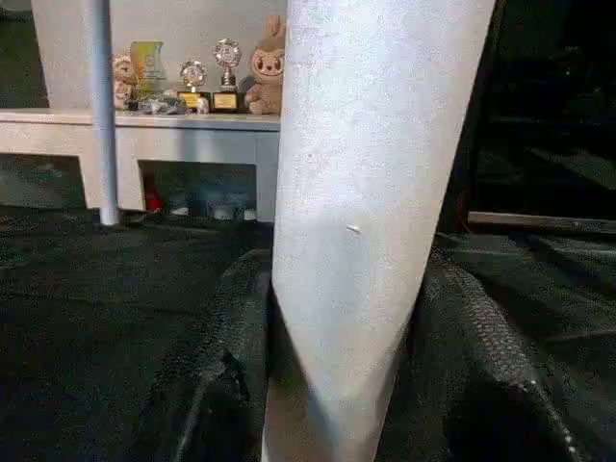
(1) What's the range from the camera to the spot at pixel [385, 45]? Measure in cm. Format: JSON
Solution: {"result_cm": 6.3}
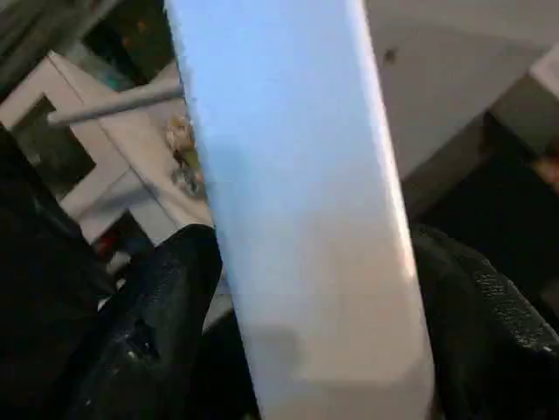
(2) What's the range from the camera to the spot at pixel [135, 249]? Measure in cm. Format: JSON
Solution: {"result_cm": 65.5}
